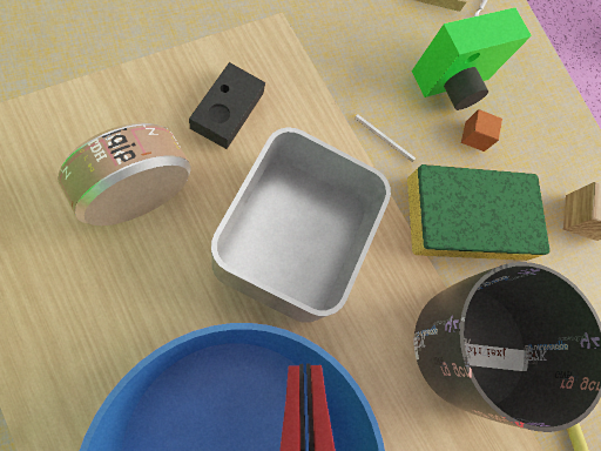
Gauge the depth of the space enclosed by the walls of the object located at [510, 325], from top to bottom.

~7.9 cm.

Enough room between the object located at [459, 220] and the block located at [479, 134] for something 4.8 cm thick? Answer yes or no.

No.

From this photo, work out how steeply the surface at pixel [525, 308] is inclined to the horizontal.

~85 degrees.

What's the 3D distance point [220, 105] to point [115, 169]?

~13.0 cm.

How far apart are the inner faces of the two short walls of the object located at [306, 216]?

~11.4 cm.

